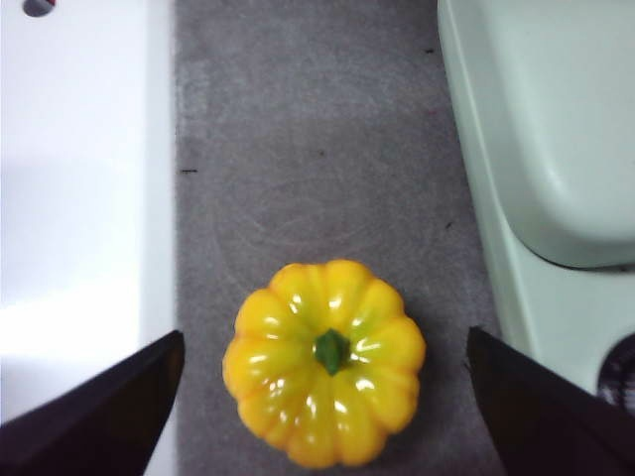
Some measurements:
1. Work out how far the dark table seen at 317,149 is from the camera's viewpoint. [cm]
24.8 centimeters.
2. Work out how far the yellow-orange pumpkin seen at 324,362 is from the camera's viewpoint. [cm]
16.1 centimeters.
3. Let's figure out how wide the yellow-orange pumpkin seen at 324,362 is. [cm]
7.4 centimeters.
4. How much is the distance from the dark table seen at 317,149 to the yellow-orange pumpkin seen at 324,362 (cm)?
12.7 centimeters.
